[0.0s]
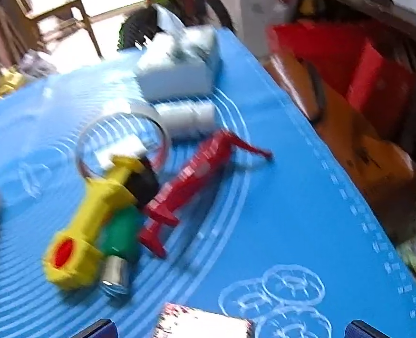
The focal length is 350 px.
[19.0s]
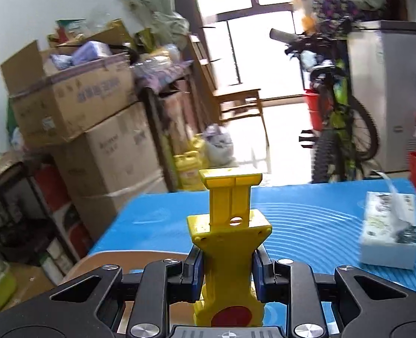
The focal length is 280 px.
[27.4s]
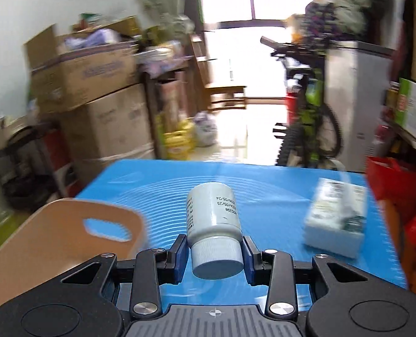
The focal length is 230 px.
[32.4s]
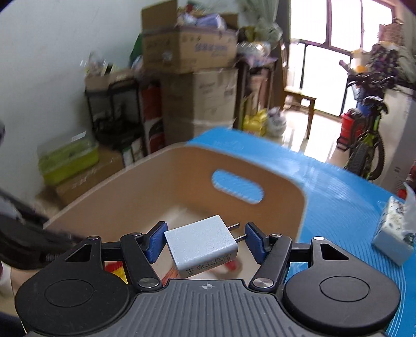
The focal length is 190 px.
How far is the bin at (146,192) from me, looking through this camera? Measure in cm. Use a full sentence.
Relative to the camera, the bin at (146,192) sits at a depth of 26.4 centimeters.
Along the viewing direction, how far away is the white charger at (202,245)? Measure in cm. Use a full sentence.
From the viewpoint of this photo, the white charger at (202,245) is 11.2 centimeters away.
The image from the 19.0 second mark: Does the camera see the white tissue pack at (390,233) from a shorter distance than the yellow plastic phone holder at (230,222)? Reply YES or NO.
NO.
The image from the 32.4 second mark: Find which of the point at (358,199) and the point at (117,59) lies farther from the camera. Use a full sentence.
Of the point at (358,199) and the point at (117,59), the more distant from the viewpoint is the point at (117,59).
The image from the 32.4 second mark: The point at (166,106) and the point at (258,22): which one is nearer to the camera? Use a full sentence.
Of the point at (166,106) and the point at (258,22), the shallower in depth is the point at (166,106).
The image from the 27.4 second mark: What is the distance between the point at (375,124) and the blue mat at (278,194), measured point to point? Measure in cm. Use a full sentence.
As the crow flies, the point at (375,124) to the blue mat at (278,194) is 107.5 centimeters.
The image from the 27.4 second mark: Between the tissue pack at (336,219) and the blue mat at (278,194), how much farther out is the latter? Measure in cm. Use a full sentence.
Relative to the camera, the blue mat at (278,194) is deeper than the tissue pack at (336,219) by 16.1 centimeters.
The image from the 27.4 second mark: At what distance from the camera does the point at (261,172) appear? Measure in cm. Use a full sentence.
The estimated depth of the point at (261,172) from the camera is 52.7 centimeters.
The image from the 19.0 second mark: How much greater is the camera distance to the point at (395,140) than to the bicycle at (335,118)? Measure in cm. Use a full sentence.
How much farther the point at (395,140) is than the bicycle at (335,118) from the camera: 29.4 centimeters.
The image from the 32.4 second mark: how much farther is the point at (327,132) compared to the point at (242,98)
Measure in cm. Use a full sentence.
The point at (327,132) is farther from the camera than the point at (242,98) by 73.5 centimeters.
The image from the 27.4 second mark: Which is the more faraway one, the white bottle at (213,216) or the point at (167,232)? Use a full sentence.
Seen from the camera, of the white bottle at (213,216) and the point at (167,232) the further one is the point at (167,232).
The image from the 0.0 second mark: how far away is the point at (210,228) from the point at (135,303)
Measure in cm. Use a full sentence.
A string stretched from the point at (135,303) to the point at (210,228) would measure 8.4 centimeters.
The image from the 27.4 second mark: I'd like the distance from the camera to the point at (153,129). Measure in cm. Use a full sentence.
The distance from the camera to the point at (153,129) is 131.9 centimeters.
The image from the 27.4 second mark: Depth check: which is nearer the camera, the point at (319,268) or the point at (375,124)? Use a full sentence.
For the point at (319,268) versus the point at (375,124), closer to the camera is the point at (319,268).
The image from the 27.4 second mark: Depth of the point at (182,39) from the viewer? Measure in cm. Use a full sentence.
From the look of it, the point at (182,39) is 160.3 centimeters from the camera.
